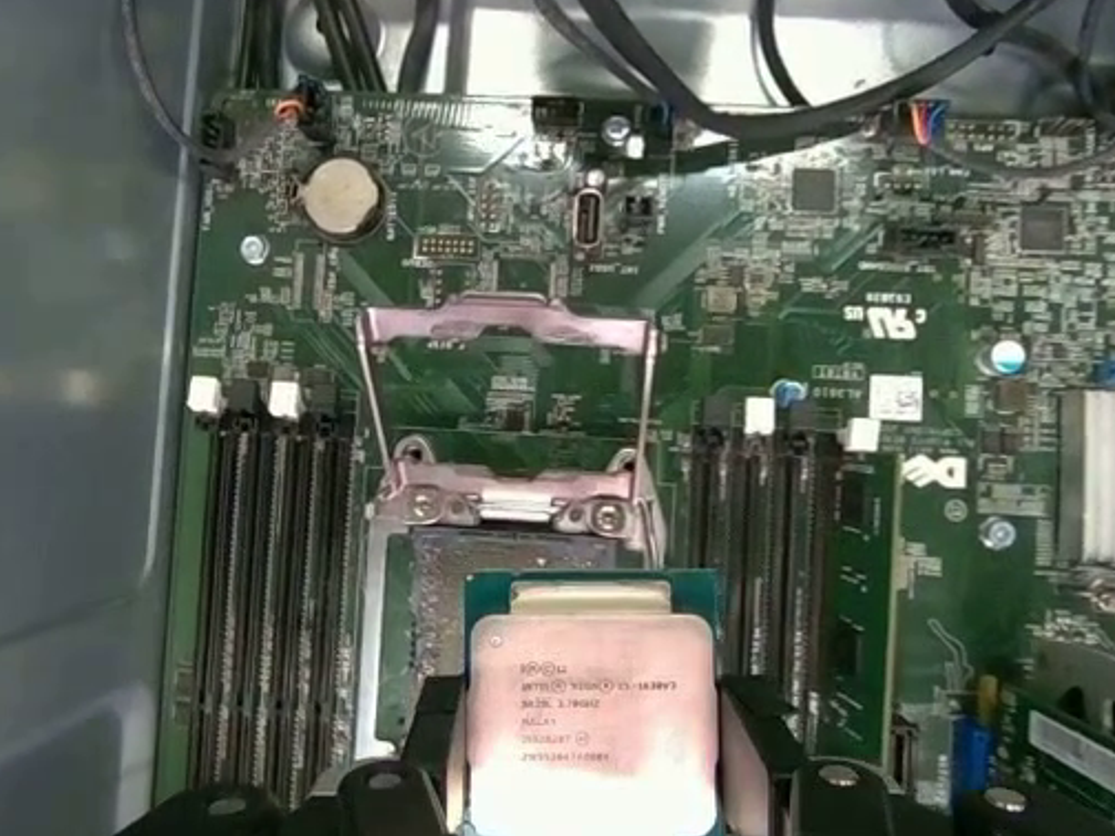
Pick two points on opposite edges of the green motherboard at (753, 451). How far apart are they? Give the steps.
Real size: about 22.6 cm
Edges: (183, 446), (1064, 455)
Size in the image = sqrt((1064 - 183)^2 + (455 - 446)^2) = 881 px
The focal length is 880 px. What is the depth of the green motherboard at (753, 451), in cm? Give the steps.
Distance = focal length * real size / size in the image = 880 * 22.6 / 881 = 22.6 cm
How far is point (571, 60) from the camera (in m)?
0.25
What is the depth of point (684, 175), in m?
0.23
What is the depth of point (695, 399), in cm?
22.5
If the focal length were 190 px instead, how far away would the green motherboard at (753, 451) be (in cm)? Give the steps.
Distance = focal length * real size / size in the image = 190 * 22.6 / 881 = 4.9 cm
